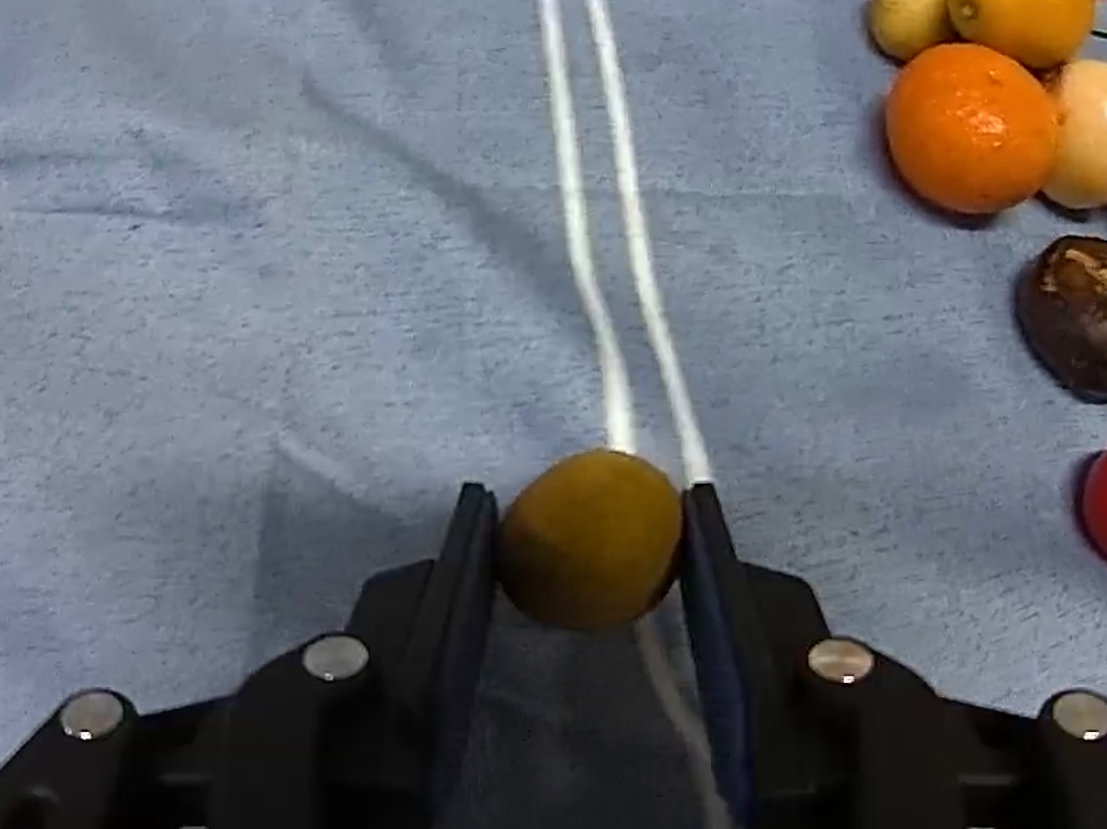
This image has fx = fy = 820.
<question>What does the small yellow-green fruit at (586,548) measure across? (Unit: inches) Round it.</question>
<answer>About 1 in.</answer>
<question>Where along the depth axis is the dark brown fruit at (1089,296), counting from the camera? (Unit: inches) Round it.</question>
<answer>7 in.</answer>
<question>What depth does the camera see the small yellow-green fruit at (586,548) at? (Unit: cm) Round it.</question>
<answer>Roughly 11 cm.</answer>
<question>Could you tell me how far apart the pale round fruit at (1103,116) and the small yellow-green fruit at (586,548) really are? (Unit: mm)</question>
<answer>They're about 172 mm apart.</answer>
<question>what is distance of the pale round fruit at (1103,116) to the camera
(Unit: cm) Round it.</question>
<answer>That's 18 cm.</answer>
